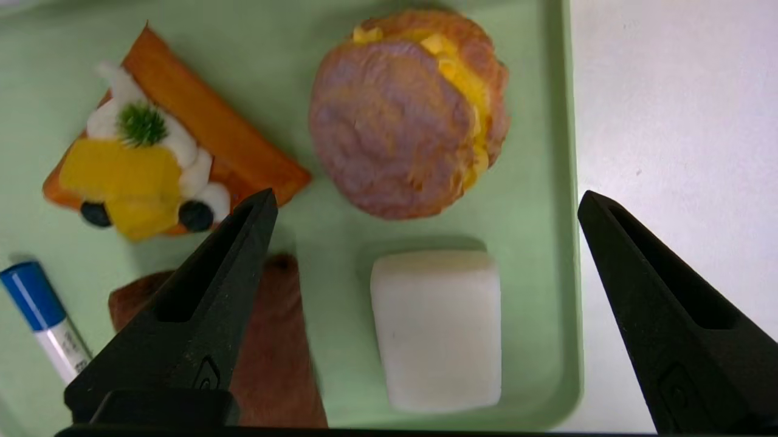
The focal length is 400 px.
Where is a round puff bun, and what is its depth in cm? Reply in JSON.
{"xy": [392, 120], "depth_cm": 12.5}
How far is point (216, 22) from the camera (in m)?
0.169
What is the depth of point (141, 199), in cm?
14.3
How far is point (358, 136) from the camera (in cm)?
12.7
